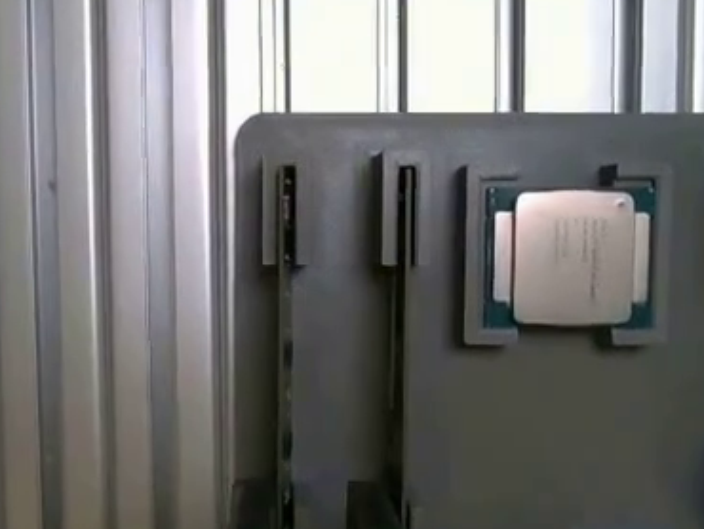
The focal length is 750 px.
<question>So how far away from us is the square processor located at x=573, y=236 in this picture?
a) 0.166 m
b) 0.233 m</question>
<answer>b</answer>
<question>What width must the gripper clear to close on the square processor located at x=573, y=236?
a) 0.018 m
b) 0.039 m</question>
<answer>b</answer>
